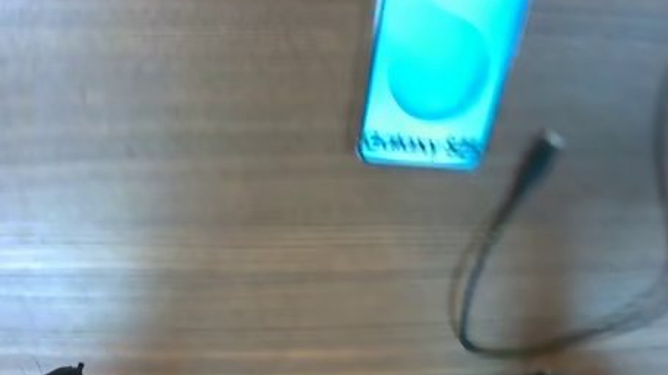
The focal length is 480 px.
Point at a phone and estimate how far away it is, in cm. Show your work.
Location: (451, 6)
Edges: (374, 54), (508, 70)
Size in pixels = sqrt((508 - 374)^2 + (70 - 54)^2) = 135 px
Real size: about 6.4 cm
Depth = focal length * real size / size in pixels = 480 * 6.4 / 135 = 22.8 cm
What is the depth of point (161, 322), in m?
0.301
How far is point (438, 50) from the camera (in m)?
0.217
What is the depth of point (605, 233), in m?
0.300
